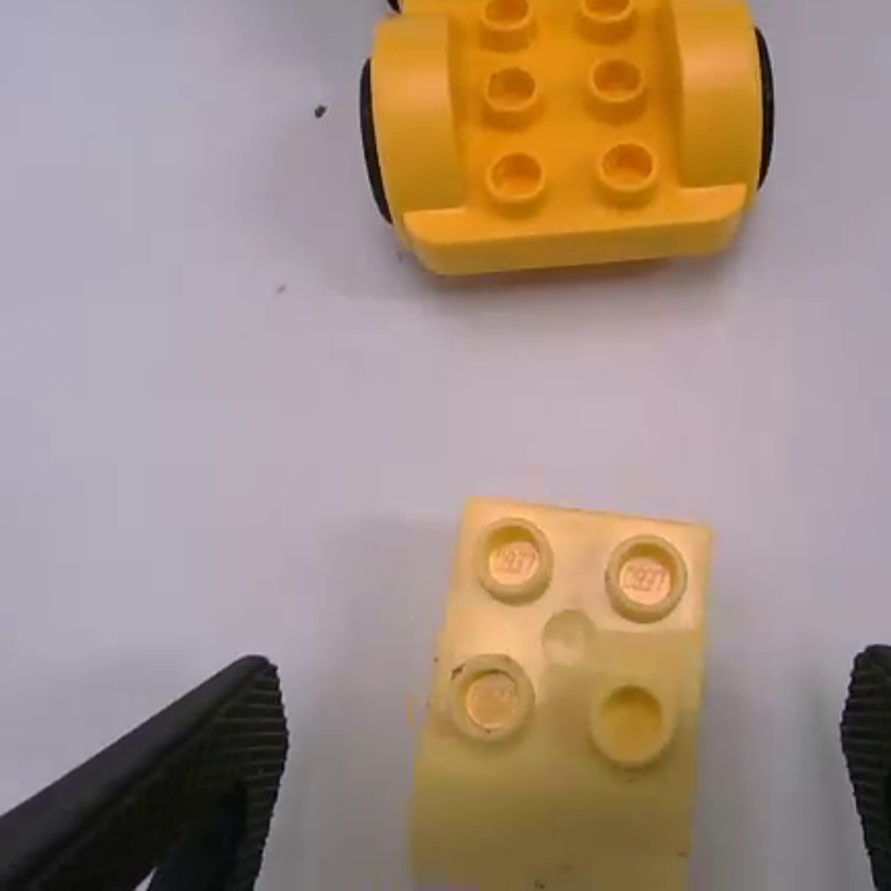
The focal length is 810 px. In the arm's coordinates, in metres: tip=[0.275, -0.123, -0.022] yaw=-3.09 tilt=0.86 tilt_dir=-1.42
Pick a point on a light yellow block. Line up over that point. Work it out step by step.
Light yellow block: pixel (566, 696)
Going straight down, the gripper lands at: (567, 696)
Offset right in the picture ≈ 0.000 m
Offset up in the picture ≈ -0.001 m
Picture right, in the arm's axes = (cos(yaw), sin(yaw)) = (cos(-3.09), sin(-3.09)) = (-0.999, -0.052)
Picture up, in the arm's axes = (-sin(yaw), cos(yaw)) = (0.052, -0.999)
Move = offset right × picture right + offset up × picture up = 0.000 × (-0.999, -0.052) + (-0.001) × (0.052, -0.999) = (0.000, 0.001) m
Goal = tip + move = (0.275, -0.123) + (0.000, 0.001) = (0.275, -0.122) m
Length of the move = √(0.000² + 0.001²) = 0.001 m
Already lined up (within 0.02 m)? 0.001 < 0.02, so yes
